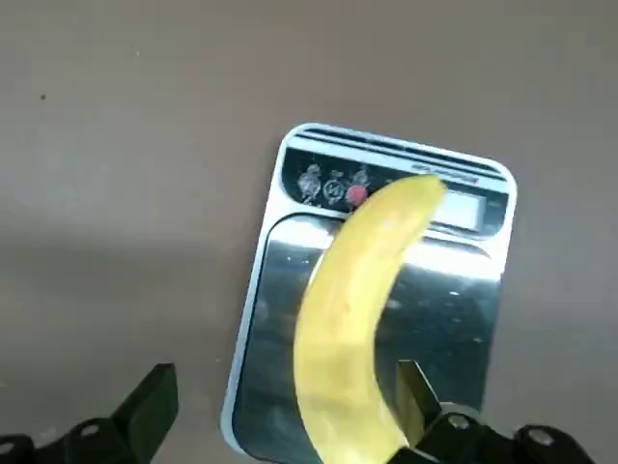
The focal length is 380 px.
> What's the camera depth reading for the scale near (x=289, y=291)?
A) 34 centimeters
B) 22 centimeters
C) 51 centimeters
B
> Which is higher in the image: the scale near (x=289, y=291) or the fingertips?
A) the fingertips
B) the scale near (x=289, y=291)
B
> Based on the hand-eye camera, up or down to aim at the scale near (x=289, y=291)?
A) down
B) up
B
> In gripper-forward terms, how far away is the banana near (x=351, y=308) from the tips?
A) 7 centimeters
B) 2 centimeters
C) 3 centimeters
C
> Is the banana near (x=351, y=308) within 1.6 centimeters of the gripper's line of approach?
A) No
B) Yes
A
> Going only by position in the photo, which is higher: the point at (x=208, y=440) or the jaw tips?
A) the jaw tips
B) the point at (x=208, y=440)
A
